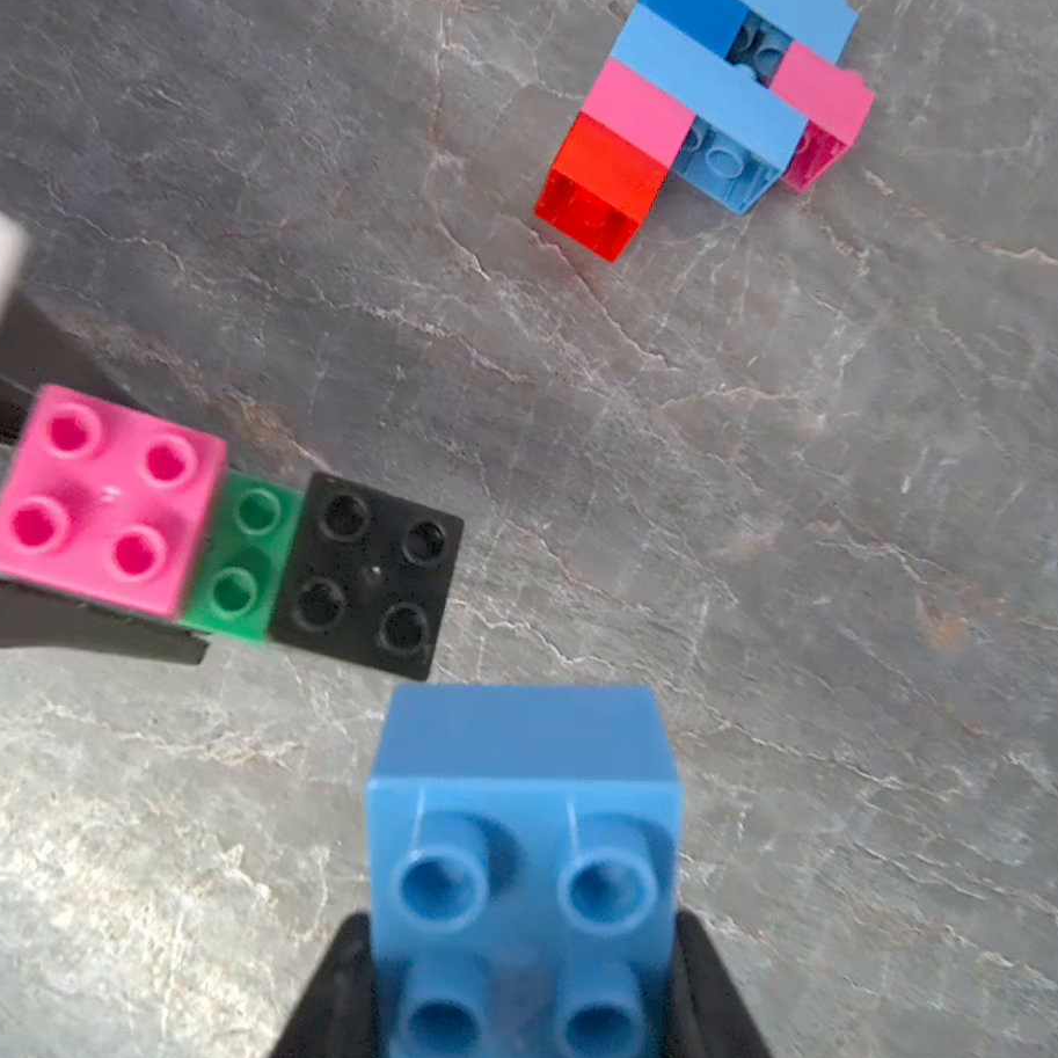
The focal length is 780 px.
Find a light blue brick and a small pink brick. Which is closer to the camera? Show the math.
Light blue brick: pixel (527, 811), depth: about 7.4 cm
Small pink brick: pixel (110, 488), depth: about 14.0 cm
Depths: 7.4 < 14.0
Answer: light blue brick
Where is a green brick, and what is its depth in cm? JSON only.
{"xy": [234, 589], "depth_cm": 15.4}
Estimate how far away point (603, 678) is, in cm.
25.6
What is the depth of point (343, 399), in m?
0.25
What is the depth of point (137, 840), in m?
0.23
